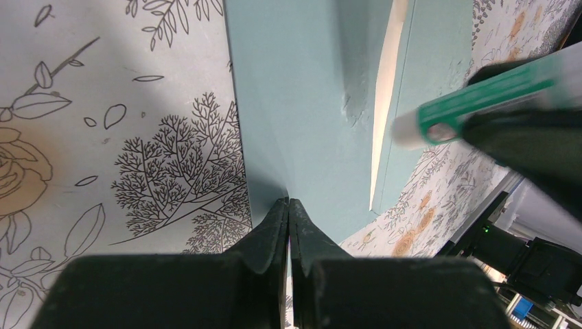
In camera coordinates, the spot at <351, 37> has a depth of 5.3 inches.
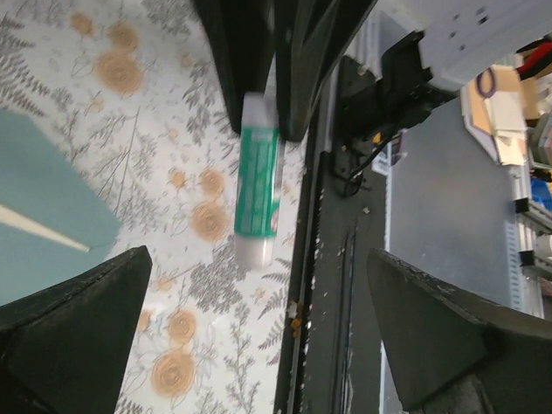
In camera coordinates, the spot at <340, 222> has a depth of 19.2 inches.
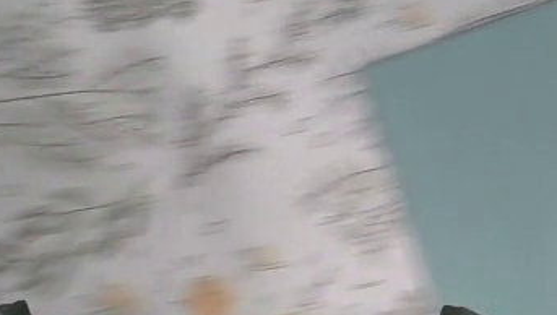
In camera coordinates, the spot at <51, 99> has a depth of 11.3 inches.
